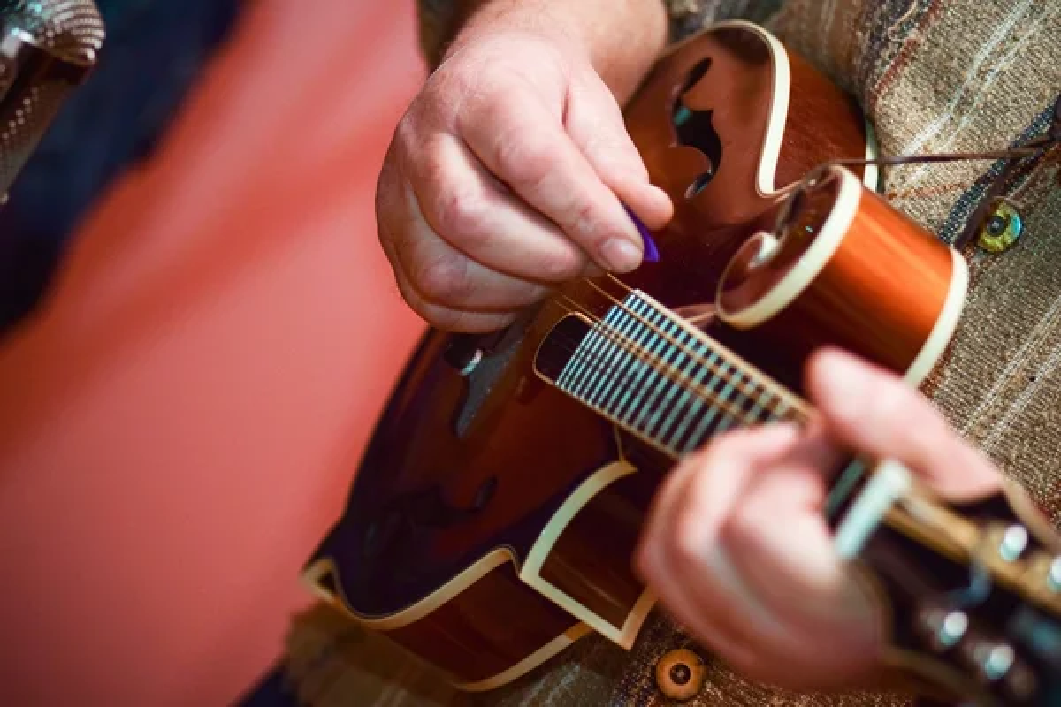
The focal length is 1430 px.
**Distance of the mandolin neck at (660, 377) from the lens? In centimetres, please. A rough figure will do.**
Around 50 cm.

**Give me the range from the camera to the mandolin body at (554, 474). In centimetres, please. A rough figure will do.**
About 57 cm.

